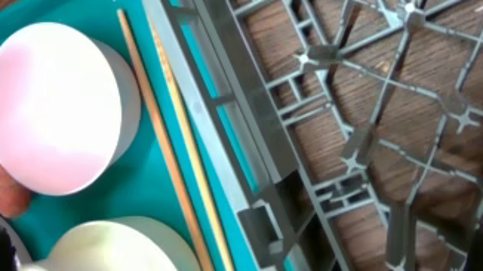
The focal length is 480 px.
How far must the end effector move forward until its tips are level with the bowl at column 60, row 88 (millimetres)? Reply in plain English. Along the tool axis, the bowl at column 60, row 88 sits beyond the tool tip by 227 millimetres.
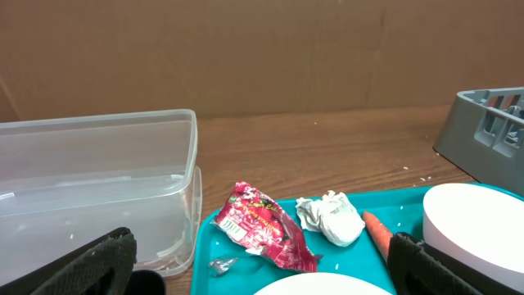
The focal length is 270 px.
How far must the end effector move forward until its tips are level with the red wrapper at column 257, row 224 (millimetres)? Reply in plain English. Along the tool axis, the red wrapper at column 257, row 224 sits beyond the tool tip by 165 millimetres.
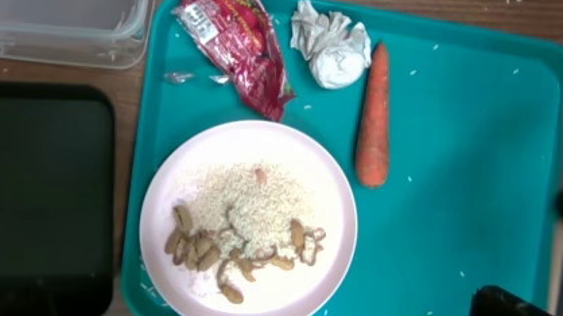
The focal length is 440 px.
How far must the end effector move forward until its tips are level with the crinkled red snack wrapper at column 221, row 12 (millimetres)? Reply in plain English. Along the tool axis, the crinkled red snack wrapper at column 221, row 12 sits beyond the tool tip by 309 millimetres.
